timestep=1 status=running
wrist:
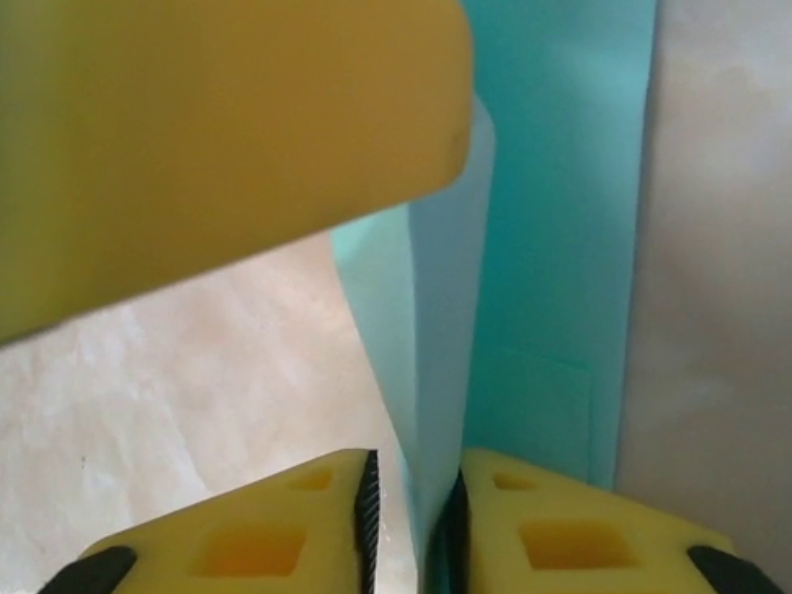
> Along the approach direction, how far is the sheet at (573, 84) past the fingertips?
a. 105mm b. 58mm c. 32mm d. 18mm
d. 18mm
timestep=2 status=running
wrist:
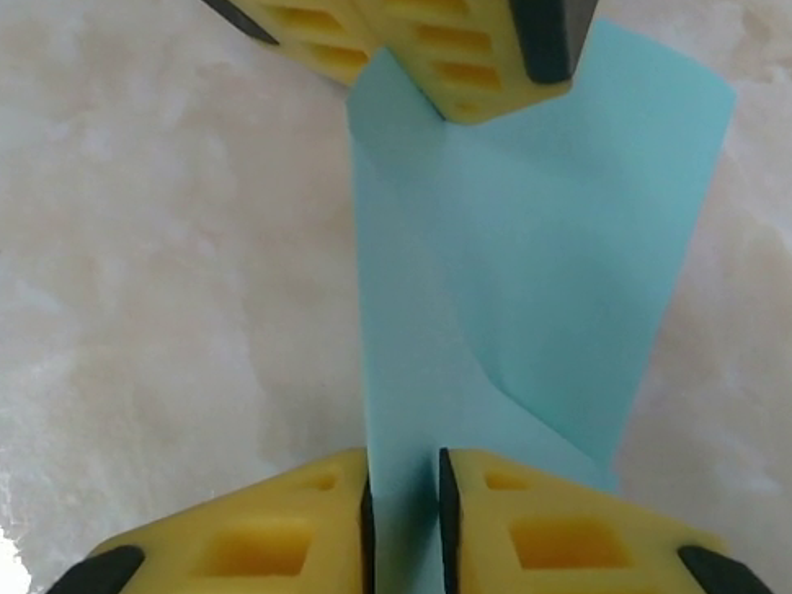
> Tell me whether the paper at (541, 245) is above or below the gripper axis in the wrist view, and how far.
Up 14mm
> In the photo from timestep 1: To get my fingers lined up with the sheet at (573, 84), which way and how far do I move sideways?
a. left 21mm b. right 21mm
b. right 21mm
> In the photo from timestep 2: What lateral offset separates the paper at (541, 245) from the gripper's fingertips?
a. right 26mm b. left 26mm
a. right 26mm
